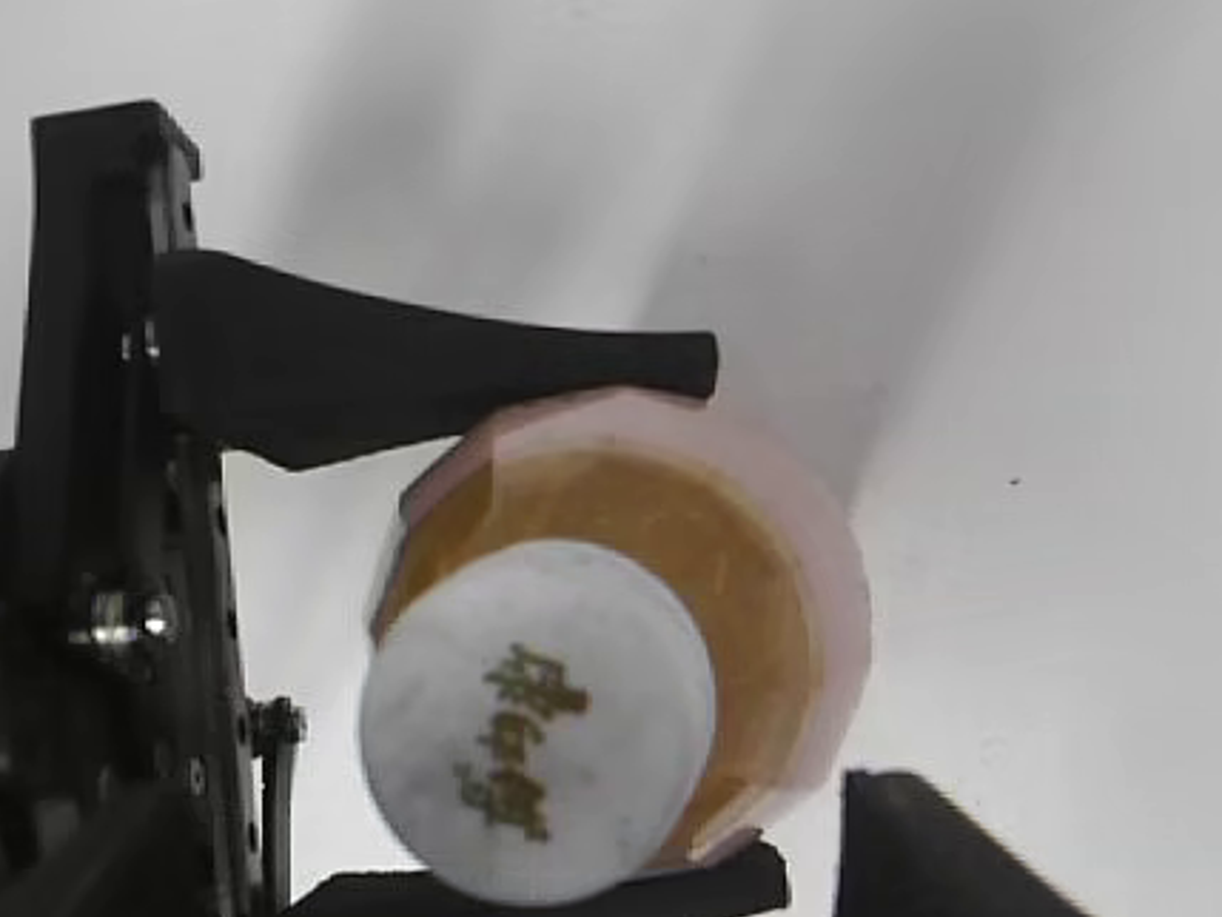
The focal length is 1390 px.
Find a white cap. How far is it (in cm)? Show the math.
Location: (539, 690)
Endpoints: (390, 825), (694, 623)
Span in the image = √((694 − 390)² + (825 − 623)²) = 365 px
Physical span ≈ 3.1 cm
Distance = focal length × physical span / span in the image = 1390 × 3.1 / 365 = 11.8 cm
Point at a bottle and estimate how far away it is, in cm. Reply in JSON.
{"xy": [622, 613], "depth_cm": 11.7}
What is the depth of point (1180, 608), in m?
0.31
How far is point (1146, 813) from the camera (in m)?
0.32
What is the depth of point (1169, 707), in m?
0.32
